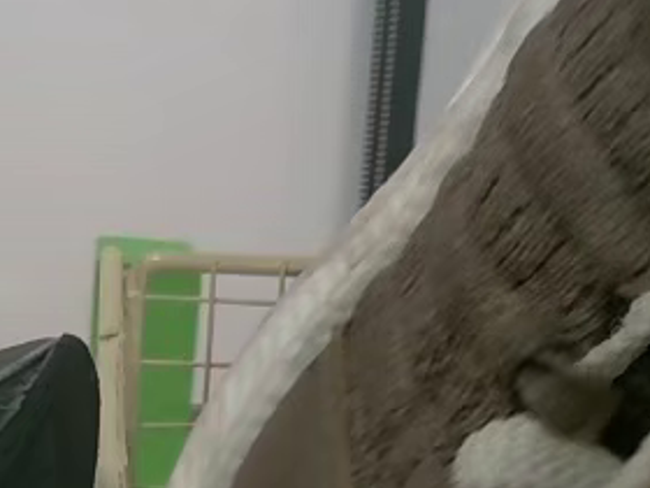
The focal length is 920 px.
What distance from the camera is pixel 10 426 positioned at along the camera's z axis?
7.4 centimetres

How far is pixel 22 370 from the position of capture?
0.266 feet

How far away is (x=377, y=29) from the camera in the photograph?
0.69m

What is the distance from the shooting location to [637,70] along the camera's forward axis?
82 millimetres

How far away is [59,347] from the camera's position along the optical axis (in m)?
0.09

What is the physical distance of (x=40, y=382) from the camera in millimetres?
80
